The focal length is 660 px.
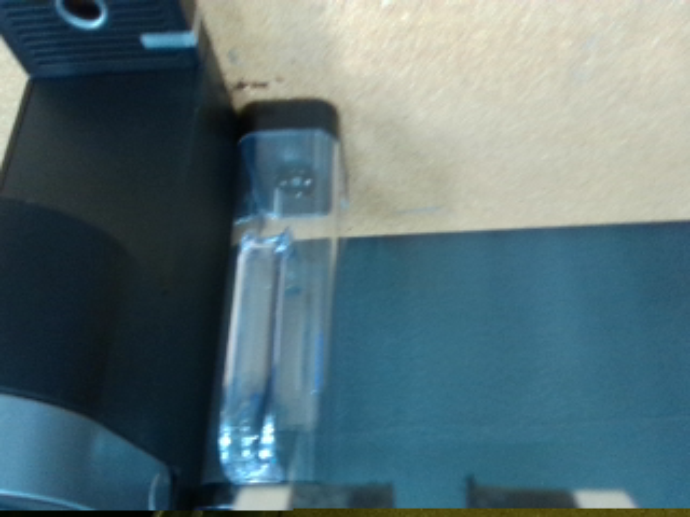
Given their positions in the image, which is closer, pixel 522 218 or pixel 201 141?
pixel 201 141

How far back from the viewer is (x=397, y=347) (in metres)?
0.62

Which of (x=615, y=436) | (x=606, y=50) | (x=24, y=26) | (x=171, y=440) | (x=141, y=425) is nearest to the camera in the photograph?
(x=141, y=425)

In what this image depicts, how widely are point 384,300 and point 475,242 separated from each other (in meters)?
0.11

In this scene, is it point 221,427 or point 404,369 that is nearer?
point 221,427

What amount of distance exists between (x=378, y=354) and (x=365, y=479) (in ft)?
0.37

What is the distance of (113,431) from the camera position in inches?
11.13

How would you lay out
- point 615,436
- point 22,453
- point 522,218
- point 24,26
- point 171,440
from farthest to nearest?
1. point 522,218
2. point 615,436
3. point 24,26
4. point 171,440
5. point 22,453

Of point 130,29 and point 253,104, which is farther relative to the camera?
point 253,104

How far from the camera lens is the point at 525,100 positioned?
1.644 ft

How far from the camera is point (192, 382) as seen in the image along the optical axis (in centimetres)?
37.9

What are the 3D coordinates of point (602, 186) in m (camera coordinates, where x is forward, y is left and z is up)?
(0.600, -0.223, 0.064)

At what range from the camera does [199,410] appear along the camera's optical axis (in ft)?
1.27

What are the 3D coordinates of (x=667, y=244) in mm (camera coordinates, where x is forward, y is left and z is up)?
(643, -301, 12)

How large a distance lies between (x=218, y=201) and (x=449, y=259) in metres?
0.29

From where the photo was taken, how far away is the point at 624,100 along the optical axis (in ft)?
1.64

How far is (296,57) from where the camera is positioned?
462 millimetres

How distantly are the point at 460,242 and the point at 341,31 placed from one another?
0.29 m

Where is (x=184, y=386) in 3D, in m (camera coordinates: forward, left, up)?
(0.365, 0.095, -0.071)

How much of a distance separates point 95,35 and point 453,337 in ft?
1.29

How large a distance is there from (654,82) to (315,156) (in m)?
0.25

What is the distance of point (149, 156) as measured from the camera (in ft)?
1.31

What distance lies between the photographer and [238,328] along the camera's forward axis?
1.215 ft
